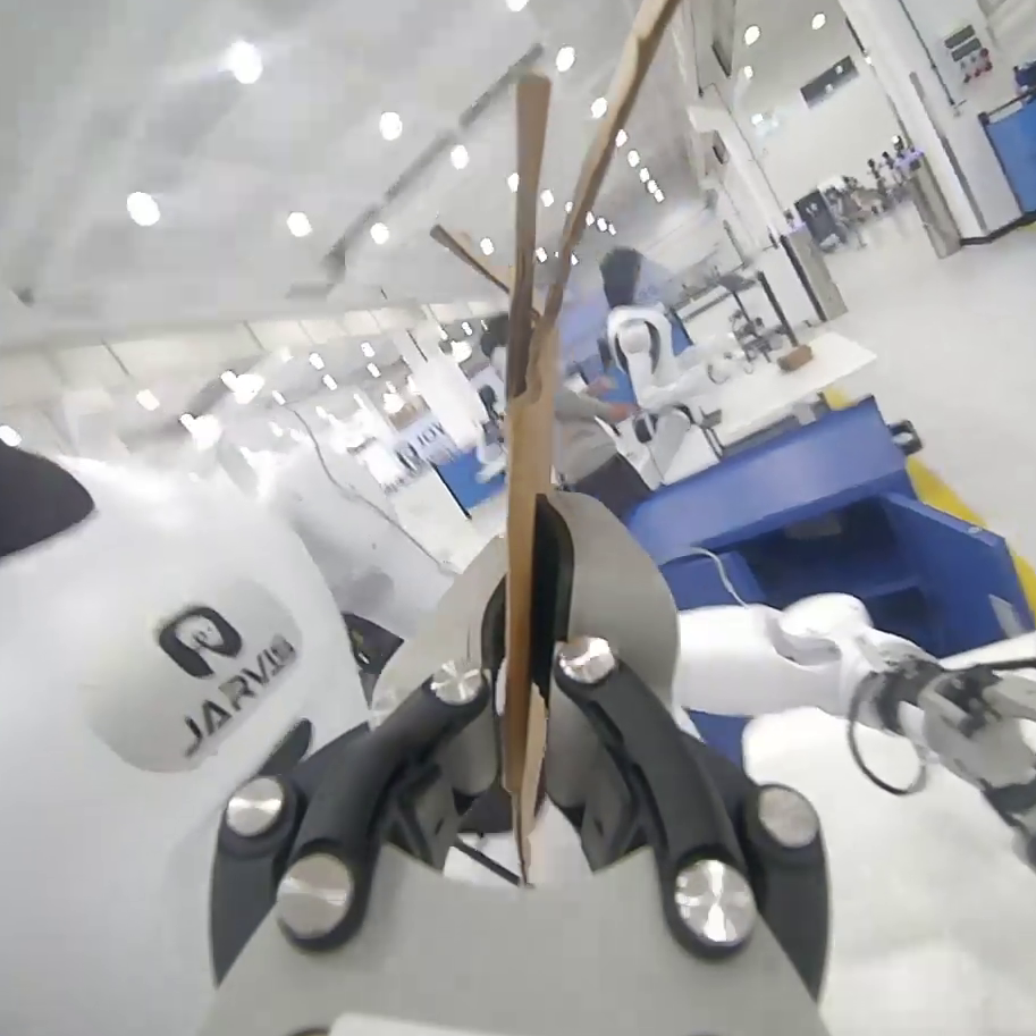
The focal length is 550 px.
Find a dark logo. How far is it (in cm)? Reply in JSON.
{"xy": [200, 629], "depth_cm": 23.4}
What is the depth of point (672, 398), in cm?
246.1
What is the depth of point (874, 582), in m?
1.11
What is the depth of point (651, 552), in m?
1.27
